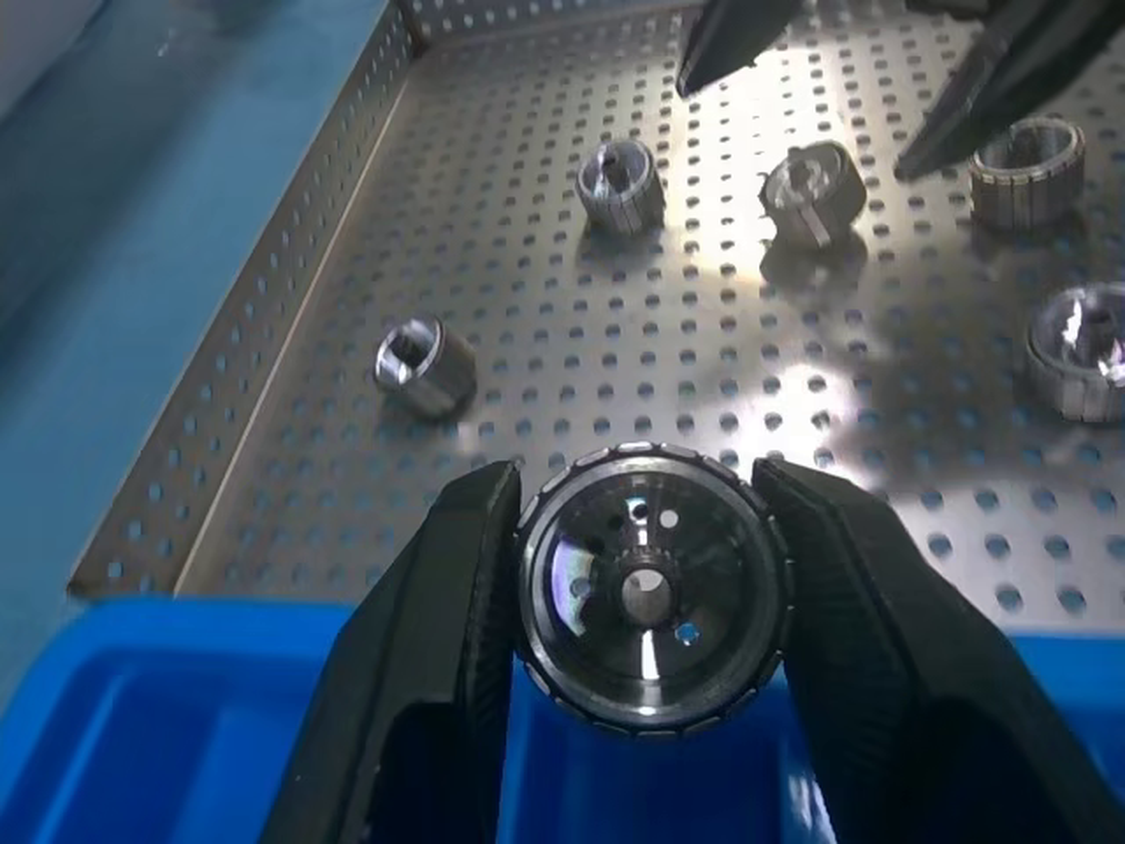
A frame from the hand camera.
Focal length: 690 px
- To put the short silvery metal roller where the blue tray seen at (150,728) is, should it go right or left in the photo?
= left
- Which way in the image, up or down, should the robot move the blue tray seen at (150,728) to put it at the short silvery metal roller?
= up
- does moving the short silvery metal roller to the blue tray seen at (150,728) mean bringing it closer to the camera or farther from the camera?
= closer
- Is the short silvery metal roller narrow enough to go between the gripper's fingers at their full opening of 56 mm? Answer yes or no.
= yes
